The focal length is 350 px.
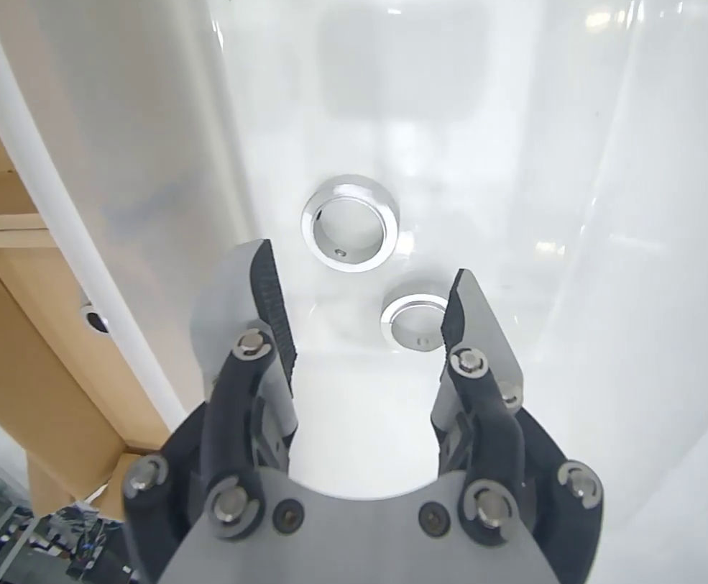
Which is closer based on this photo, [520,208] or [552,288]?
[520,208]

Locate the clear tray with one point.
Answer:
[75, 231]

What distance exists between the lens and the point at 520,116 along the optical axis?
0.143 metres

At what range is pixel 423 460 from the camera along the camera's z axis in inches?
12.05

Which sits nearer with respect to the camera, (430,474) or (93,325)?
(93,325)

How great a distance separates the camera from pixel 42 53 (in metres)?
0.079

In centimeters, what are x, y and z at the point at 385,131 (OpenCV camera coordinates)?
(1.5, -7.4, 15.5)

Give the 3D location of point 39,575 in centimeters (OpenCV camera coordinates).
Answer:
(-271.4, 244.7, 276.5)

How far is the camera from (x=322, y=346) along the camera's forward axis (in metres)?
0.239

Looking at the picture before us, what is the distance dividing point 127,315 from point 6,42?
0.258ft

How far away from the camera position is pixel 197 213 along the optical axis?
0.146 metres

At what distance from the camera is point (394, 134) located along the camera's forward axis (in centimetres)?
15.5

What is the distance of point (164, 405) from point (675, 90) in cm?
24.5

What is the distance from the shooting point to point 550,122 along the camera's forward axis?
0.143m

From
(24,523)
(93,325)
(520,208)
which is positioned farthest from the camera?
(24,523)

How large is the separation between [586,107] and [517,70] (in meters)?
0.034

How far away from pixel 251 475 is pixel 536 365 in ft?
0.686

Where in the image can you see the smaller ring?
[395,313]

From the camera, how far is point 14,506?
116.49 inches
